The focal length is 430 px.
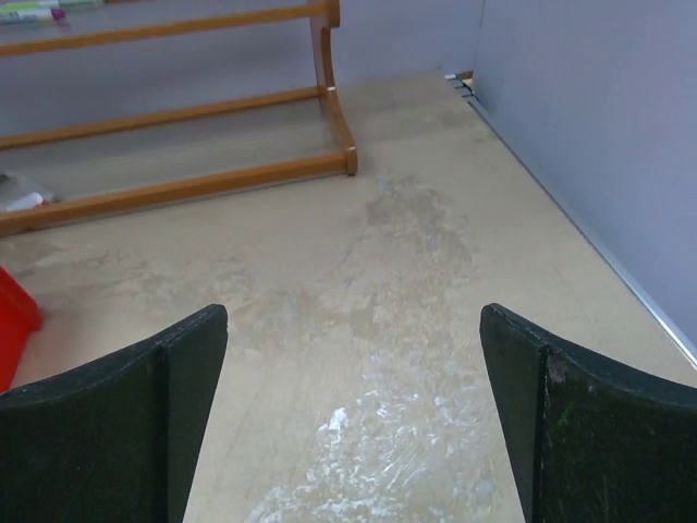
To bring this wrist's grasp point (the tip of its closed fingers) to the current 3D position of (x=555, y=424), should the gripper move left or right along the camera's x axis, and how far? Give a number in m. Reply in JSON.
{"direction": "right", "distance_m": 0.046}

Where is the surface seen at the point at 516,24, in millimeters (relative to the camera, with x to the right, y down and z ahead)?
(190, -287, 500)

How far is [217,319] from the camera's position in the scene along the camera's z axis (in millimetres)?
141

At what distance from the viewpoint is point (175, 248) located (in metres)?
0.40

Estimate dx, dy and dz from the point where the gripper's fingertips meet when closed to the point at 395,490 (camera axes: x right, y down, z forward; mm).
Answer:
(25, 116, 102)

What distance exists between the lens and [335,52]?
1.967 ft

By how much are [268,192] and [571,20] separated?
1.127 ft

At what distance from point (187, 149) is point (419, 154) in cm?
27.8

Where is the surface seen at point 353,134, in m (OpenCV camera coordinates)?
(-0.003, -0.163, 0.525)

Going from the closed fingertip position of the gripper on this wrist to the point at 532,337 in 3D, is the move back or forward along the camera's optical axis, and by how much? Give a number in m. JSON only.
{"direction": "back", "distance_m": 0.040}

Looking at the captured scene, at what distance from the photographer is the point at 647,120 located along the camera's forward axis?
13.55 inches

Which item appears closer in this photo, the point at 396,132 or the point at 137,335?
the point at 137,335

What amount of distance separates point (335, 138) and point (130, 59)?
0.28 metres

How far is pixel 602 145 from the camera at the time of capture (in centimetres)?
39.7

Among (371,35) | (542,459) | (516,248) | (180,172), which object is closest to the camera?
(542,459)

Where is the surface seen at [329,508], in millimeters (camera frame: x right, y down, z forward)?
(-15, 140, 247)

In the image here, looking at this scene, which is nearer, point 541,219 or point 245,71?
point 541,219

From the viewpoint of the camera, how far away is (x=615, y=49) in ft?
1.18

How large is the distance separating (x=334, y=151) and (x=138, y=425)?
43.9cm

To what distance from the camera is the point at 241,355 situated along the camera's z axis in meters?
0.32

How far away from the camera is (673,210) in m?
0.34

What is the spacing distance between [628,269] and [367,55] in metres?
0.44

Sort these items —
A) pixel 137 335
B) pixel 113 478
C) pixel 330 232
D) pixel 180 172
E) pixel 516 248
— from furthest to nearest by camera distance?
pixel 180 172 → pixel 330 232 → pixel 516 248 → pixel 137 335 → pixel 113 478

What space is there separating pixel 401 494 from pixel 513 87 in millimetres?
487

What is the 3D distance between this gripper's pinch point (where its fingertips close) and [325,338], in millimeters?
181

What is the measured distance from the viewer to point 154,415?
96 mm

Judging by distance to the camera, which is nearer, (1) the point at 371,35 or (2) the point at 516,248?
(2) the point at 516,248
